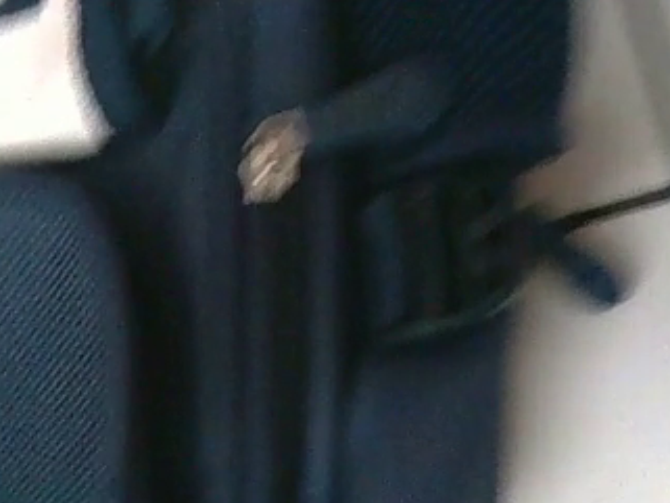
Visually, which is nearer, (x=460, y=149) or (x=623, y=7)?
(x=460, y=149)

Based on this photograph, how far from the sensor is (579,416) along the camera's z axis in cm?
19.8

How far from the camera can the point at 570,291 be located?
20.3 centimetres

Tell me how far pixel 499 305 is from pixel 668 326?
52 millimetres

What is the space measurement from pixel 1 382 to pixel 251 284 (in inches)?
2.37

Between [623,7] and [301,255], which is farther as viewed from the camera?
[623,7]

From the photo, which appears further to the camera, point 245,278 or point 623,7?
point 623,7

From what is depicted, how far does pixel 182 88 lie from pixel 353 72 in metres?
0.036

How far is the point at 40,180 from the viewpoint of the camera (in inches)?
6.85

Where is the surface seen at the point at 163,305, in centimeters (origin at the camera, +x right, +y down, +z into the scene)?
(-3.6, 1.1, 17.0)

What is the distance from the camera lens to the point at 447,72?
0.570ft

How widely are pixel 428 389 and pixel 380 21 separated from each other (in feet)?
0.249

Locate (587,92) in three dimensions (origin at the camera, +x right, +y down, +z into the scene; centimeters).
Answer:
(6.0, -3.8, 21.0)

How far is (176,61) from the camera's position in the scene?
17.5 cm

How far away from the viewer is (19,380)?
0.560 ft

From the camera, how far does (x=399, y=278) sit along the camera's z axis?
167 mm

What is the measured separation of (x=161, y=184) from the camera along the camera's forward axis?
0.172 metres

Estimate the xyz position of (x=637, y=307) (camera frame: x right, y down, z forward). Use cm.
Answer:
(6.9, 1.3, 19.8)

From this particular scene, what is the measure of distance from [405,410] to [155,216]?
0.065 meters

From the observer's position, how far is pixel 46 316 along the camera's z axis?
17.0 cm

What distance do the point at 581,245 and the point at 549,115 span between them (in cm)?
3.6
